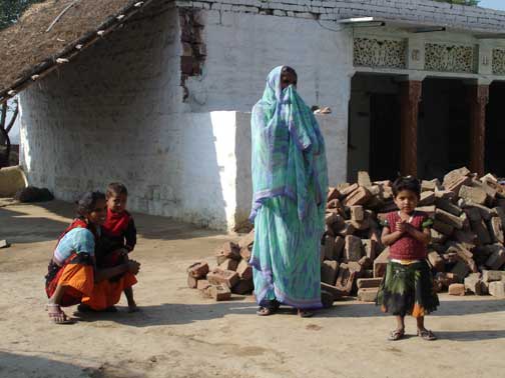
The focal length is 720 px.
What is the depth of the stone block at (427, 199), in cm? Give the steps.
Edges: (420, 198), (435, 198)
Physical size ~ 14.2 cm
Size in the image = 435 - 420 = 15 px
Depth = focal length * physical size / size in the image = 720 * 14.2 / 15 = 681.6 cm
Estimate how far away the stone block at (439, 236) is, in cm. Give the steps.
Edges: (430, 236), (446, 236)
Physical size ~ 14.3 cm
Size in the image = 446 - 430 = 16 px
Depth = focal length * physical size / size in the image = 720 * 14.3 / 16 = 643.5 cm
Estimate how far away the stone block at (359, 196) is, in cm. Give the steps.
Edges: (345, 206), (368, 189)
Physical size ~ 27.1 cm
Size in the image = sqrt((368 - 345)**2 + (206 - 189)**2) = 29 px
Depth = focal length * physical size / size in the image = 720 * 27.1 / 29 = 672.8 cm
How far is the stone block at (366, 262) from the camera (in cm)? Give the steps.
Edges: (361, 257), (371, 268)
Physical size ~ 12.5 cm
Size in the image = sqrt((371 - 361)**2 + (268 - 257)**2) = 15 px
Depth = focal length * physical size / size in the image = 720 * 12.5 / 15 = 600.0 cm
